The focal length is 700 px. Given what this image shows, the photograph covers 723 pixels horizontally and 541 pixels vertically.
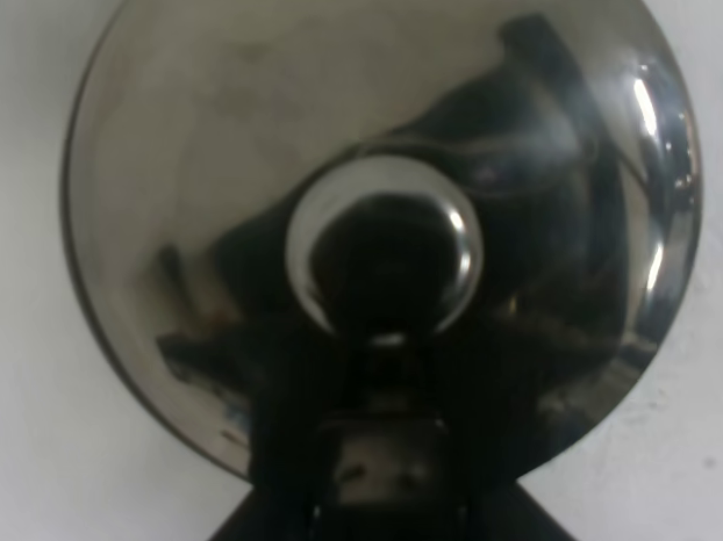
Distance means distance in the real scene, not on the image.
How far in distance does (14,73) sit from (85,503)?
12.3 cm

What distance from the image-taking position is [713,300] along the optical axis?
183mm

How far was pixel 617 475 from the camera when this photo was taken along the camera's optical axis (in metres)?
0.20

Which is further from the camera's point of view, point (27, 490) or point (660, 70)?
point (27, 490)

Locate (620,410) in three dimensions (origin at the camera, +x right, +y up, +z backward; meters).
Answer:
(0.069, -0.038, -0.192)

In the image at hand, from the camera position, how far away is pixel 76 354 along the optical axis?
0.654 feet

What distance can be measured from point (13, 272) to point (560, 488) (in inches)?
6.39

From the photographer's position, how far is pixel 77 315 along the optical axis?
0.643 feet

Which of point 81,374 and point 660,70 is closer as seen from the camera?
point 660,70

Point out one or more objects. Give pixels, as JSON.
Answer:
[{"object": "domed lid", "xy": [221, 165]}]

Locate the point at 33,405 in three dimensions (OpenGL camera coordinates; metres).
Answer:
(-0.094, -0.039, -0.205)

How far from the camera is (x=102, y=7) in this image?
17.5 cm

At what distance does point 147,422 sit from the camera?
0.665ft

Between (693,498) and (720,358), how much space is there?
0.04 m

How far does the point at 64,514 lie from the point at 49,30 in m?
0.14

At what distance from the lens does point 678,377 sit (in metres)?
0.19

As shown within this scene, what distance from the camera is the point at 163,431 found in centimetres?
20.3
